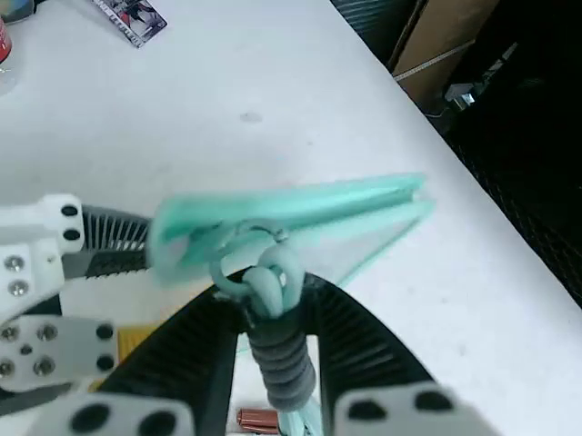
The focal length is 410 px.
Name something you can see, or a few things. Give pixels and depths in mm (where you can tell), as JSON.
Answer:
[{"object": "cardboard box", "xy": [436, 41]}, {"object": "printed card", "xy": [130, 18], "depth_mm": 433}]

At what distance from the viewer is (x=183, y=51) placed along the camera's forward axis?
1.482 feet

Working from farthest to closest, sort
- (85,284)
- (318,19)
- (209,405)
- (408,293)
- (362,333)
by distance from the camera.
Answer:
(318,19) > (408,293) > (85,284) > (362,333) > (209,405)

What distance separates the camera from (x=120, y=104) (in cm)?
40.0

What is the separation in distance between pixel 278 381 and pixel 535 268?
428 millimetres

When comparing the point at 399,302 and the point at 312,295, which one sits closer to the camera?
the point at 312,295

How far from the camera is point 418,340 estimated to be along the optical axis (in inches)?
14.98

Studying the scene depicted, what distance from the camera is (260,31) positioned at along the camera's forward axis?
50.0 cm

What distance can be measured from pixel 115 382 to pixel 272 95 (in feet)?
1.37

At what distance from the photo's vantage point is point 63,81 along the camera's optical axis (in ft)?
1.28

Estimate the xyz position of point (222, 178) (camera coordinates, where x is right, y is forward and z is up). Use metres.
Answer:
(-0.076, 0.399, 0.039)

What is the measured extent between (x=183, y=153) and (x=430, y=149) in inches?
11.42

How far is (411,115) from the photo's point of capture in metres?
0.51

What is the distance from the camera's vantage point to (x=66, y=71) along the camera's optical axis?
1.304ft

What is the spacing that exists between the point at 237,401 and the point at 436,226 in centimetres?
27.0

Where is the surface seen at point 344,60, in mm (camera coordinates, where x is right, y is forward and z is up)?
(56, 523, 201)

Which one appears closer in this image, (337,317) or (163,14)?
(337,317)

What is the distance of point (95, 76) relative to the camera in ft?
1.33
